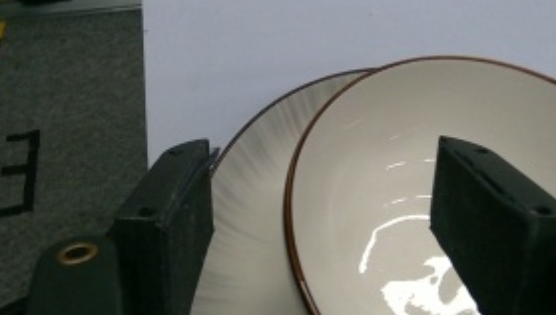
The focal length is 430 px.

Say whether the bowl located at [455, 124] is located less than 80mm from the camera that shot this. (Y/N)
N.
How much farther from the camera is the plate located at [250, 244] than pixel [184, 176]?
89mm.
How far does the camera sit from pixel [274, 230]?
182mm.
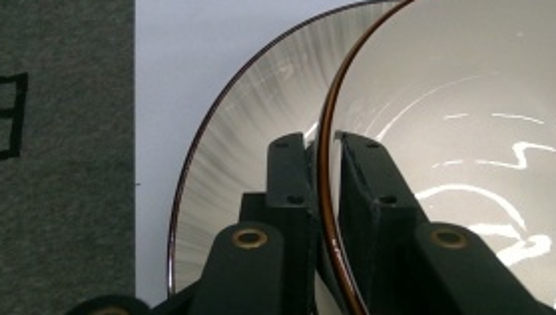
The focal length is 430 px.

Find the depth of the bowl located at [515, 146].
159mm.
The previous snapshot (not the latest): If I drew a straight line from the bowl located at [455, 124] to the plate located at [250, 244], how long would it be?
91mm.
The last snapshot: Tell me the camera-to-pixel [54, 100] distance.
869mm.
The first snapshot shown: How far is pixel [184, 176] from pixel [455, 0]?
252mm.
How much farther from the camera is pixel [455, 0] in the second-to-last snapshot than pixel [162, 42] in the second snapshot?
92mm.
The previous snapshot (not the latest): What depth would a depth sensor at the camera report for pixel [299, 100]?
188mm.
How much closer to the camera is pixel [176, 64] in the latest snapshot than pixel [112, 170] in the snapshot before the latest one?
720mm.
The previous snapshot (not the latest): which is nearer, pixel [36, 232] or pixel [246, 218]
Pixel [246, 218].
